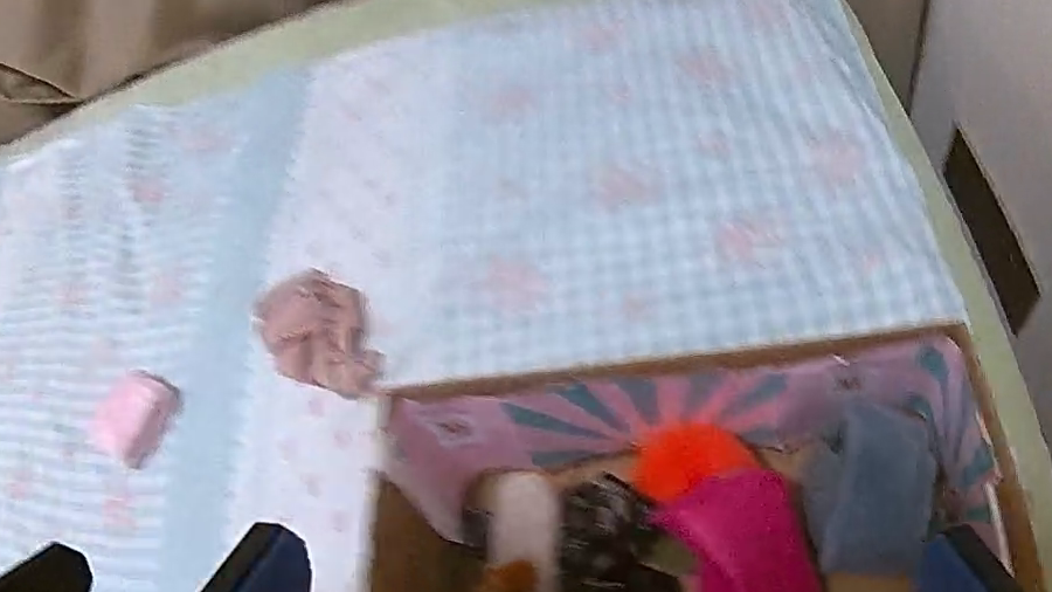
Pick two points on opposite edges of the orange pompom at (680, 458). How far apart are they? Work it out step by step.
Real size ≈ 5.8 cm
Opposite edges: (633, 478), (737, 435)
Size in the image = √((737 − 633)² + (478 − 435)²) = 113 px
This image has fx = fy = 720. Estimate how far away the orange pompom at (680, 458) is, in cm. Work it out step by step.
Distance from the camera = focal length × real size ÷ size in the image = 720 × 5.8 ÷ 113 = 37.0 cm
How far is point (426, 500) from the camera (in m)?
0.364
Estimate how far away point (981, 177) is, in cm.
68.8
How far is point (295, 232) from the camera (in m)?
0.557
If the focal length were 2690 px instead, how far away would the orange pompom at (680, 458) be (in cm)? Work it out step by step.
Distance from the camera = focal length × real size ÷ size in the image = 2690 × 5.8 ÷ 113 = 138.1 cm
